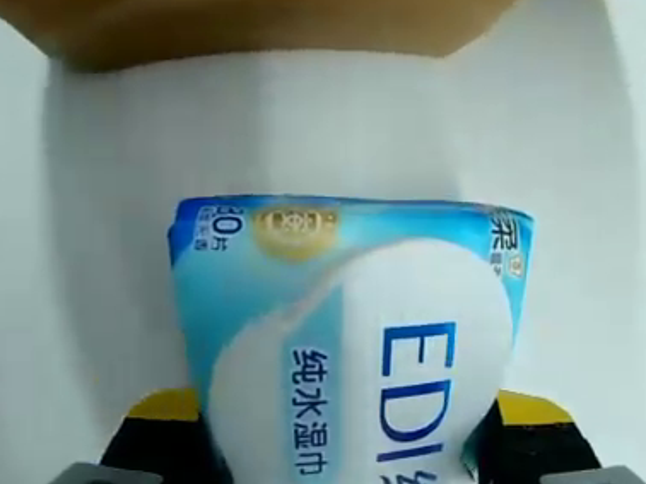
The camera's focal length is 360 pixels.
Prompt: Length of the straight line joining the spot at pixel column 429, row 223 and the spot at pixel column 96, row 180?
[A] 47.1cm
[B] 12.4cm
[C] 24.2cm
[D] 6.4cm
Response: [B] 12.4cm

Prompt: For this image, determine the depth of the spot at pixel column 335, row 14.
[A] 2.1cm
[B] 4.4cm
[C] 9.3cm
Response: [C] 9.3cm

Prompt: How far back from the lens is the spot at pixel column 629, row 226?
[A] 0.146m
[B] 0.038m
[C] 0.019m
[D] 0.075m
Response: [A] 0.146m

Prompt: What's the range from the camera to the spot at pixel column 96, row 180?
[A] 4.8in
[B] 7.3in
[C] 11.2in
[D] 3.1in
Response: [A] 4.8in

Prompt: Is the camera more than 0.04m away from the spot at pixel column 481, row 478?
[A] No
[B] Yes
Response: [B] Yes

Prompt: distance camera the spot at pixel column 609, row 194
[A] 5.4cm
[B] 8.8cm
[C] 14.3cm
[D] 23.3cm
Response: [C] 14.3cm

